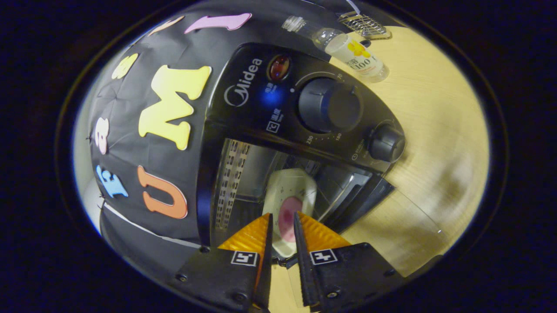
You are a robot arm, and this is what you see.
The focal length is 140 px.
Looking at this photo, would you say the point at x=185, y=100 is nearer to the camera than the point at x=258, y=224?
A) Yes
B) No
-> B)
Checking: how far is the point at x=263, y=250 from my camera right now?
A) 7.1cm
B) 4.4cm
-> A)
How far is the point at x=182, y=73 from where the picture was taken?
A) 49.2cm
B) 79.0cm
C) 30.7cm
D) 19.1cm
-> C)
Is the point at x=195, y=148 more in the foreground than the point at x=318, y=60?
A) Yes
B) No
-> B)
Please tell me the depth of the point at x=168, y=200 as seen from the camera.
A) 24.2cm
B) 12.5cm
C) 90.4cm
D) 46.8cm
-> D)
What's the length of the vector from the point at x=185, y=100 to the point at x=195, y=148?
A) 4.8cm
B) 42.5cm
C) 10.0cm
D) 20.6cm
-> D)
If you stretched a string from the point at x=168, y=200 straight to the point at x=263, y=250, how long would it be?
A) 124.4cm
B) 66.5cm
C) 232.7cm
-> B)
